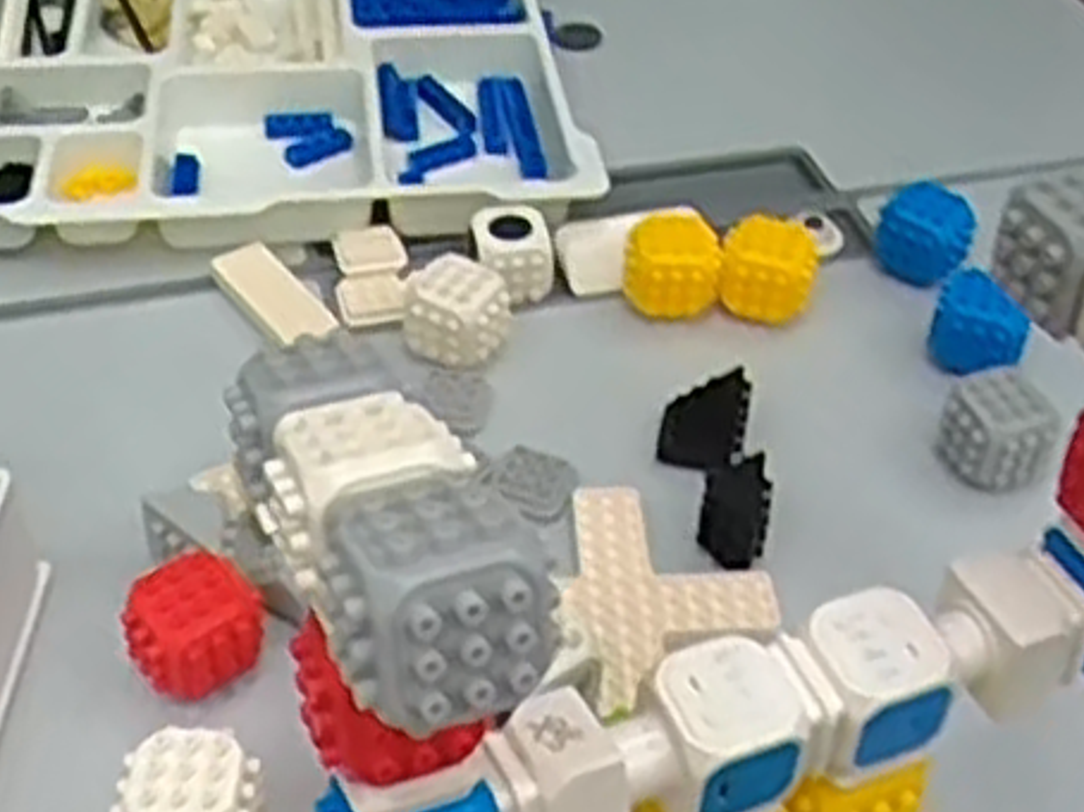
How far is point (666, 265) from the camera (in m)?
0.60
